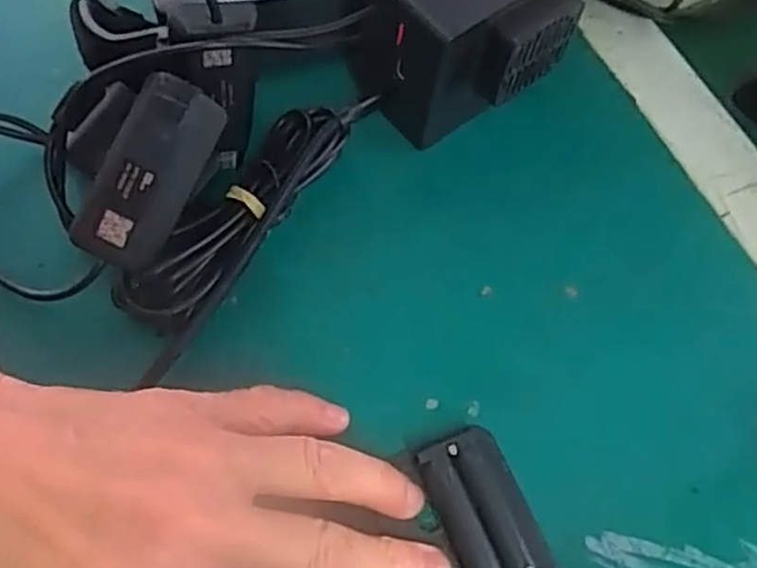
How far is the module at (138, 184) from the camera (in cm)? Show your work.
Endpoints: (195, 87), (102, 263)
Physical size ≈ 7.1 cm
Size in the image = sqrt((195 - 102)^2 + (263 - 87)^2) = 199 px
Focal length ≈ 740 px
Distance = focal length * physical size / size in the image = 740 * 7.1 / 199 = 26.4 cm
